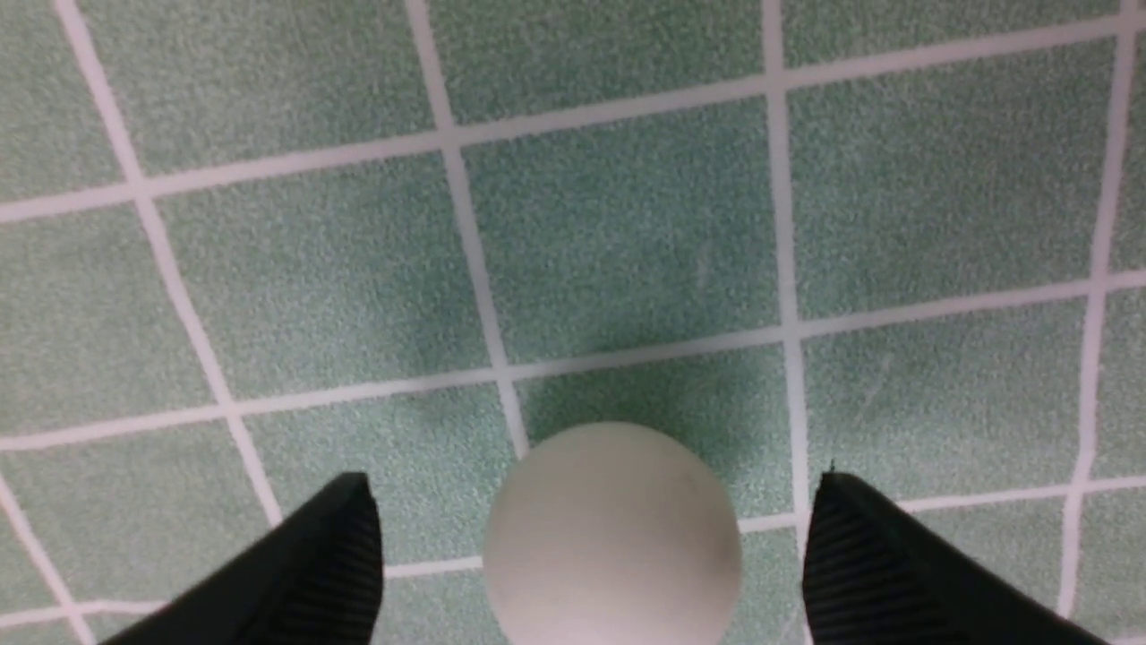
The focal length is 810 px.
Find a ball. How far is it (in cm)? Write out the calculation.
Location: (611, 554)
Edge pixels: (485, 533), (738, 533)
Size in the image = 738 - 485 = 253 px
Actual size ~ 3.8 cm
Depth = focal length * actual size / size in the image = 810 * 3.8 / 253 = 12.2 cm
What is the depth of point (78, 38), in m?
0.112
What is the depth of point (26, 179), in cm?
12.1
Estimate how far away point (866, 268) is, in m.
0.126
